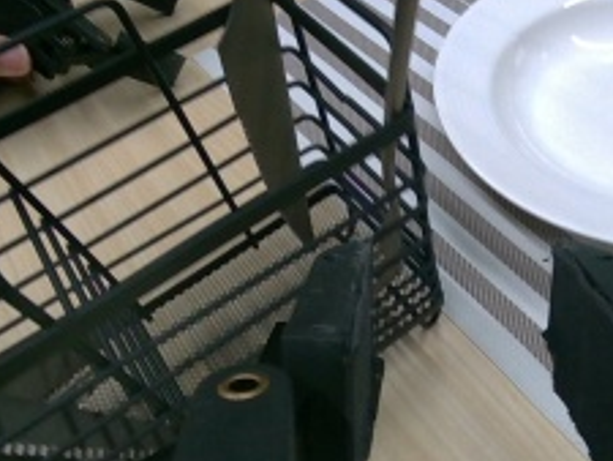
Q1. how far between the point at (271, 132) and the point at (420, 181)
In mm, please.
A1. ~65mm

Q2. need distance the point at (396, 345) to the point at (121, 47)
In mm, please.
A2. ~231mm

Q3. How far does the point at (420, 181) lie from the point of view of this shot? In mm, please.
A3. ~177mm

Q4. In terms of depth, which comes first from the camera: the point at (439, 31) or the point at (271, 132)?
A4. the point at (271, 132)

